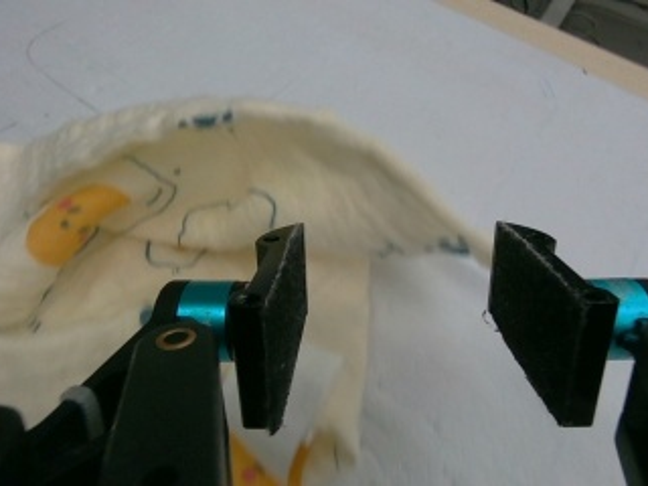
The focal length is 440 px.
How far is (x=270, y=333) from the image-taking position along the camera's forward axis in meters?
0.073

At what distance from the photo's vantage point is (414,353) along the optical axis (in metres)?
0.172

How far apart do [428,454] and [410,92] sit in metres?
0.197

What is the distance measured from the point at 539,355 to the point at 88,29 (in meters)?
0.316

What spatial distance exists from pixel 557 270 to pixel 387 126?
18.2 centimetres

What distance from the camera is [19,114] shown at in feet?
0.784

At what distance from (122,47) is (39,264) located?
0.174m

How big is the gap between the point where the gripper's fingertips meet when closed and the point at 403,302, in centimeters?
7.7

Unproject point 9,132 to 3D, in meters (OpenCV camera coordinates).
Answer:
(-0.158, -0.056, 0.231)

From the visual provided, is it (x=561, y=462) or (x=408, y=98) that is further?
(x=408, y=98)

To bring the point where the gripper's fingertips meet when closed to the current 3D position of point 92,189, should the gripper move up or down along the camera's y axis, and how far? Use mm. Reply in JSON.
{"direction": "up", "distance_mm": 25}

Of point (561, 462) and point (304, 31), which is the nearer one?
point (561, 462)

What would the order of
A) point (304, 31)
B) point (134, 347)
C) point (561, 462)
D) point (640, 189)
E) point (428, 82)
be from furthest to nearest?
point (304, 31)
point (428, 82)
point (640, 189)
point (561, 462)
point (134, 347)

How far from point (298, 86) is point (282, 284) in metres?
0.205

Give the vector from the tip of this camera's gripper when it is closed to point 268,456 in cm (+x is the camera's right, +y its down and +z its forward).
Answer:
(-3.4, 6.0, 2.7)

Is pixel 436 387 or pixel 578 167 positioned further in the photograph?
pixel 578 167

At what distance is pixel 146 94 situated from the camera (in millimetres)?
251

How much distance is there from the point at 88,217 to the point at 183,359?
119 mm

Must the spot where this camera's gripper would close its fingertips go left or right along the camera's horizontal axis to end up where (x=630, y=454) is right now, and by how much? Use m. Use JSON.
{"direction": "right", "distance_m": 0.031}

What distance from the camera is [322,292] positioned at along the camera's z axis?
186 millimetres

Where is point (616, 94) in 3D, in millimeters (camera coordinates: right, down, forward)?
(186, -95, 266)

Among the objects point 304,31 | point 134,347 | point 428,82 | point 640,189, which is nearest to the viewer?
point 134,347

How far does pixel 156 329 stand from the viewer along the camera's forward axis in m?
0.072

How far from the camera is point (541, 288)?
7.8cm

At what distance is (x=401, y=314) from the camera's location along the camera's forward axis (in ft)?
0.594

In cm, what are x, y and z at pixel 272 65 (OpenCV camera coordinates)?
(-3.1, -10.7, 26.8)

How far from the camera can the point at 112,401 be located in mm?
66
